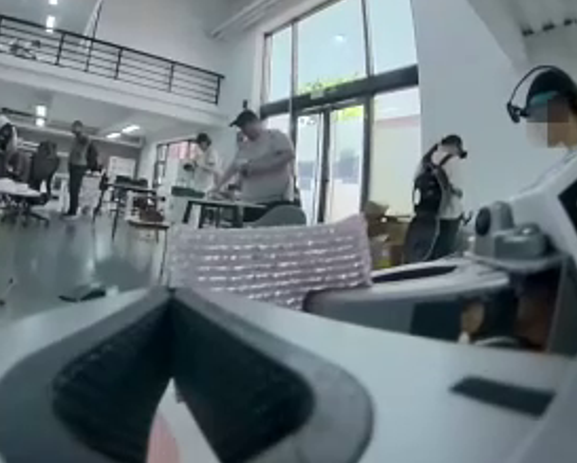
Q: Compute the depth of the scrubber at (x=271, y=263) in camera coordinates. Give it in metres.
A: The depth is 0.179 metres.
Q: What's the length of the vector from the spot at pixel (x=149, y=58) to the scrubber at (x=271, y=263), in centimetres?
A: It's about 685.3 centimetres.
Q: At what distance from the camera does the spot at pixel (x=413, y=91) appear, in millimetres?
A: Depth: 4165 millimetres.
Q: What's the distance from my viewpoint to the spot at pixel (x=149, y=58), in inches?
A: Around 212.2 inches.
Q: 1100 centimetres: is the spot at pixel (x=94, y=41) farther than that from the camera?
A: No
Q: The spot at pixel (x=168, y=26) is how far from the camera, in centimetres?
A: Roughly 547.8 centimetres from the viewpoint.
